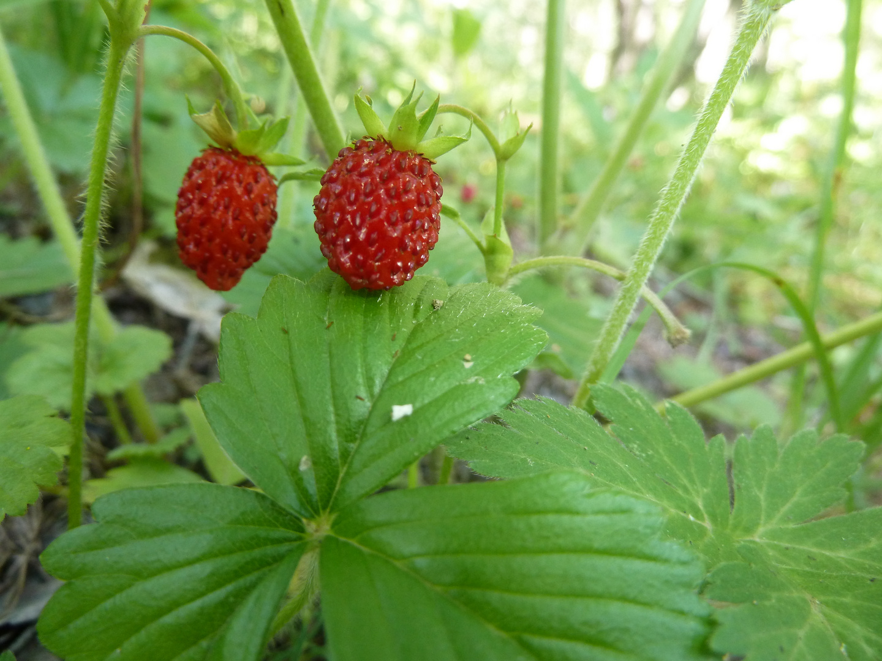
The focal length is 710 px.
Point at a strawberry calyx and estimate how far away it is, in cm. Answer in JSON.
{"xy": [245, 136], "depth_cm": 7.0}
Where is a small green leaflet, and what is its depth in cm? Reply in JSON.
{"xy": [360, 382], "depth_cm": 6.2}
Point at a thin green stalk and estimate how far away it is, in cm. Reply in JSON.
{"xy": [88, 278], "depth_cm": 6.5}
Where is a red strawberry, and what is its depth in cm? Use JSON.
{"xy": [382, 200], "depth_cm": 6.3}
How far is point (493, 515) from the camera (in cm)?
5.3
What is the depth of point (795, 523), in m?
0.07
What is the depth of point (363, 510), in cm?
5.6
